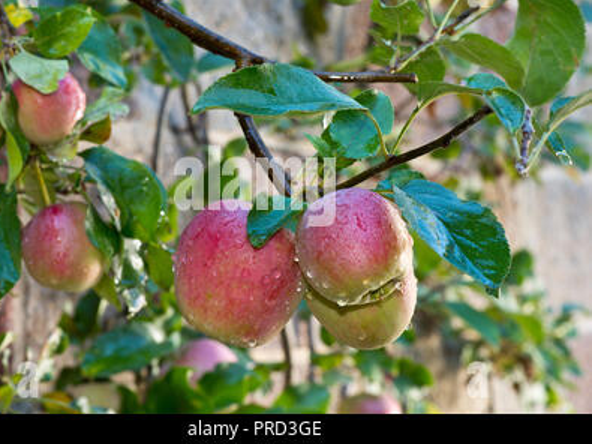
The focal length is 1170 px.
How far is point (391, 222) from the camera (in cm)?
55.4
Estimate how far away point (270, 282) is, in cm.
58.2
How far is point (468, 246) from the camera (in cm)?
53.6
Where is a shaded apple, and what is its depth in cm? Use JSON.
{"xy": [236, 276], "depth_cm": 58.3}
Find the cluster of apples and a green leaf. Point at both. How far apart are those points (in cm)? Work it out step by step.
Cluster of apples: at (285, 263), depth ≈ 58.6 cm
Green leaf: at (273, 92), depth ≈ 53.8 cm
Gap across the image ≈ 8.1 cm
Depth gap = 58.6 - 53.8 = 4.8 cm
Distance = √(gap across the image² + depth gap²) = √(8.1² + 4.8²) = 9.4 cm
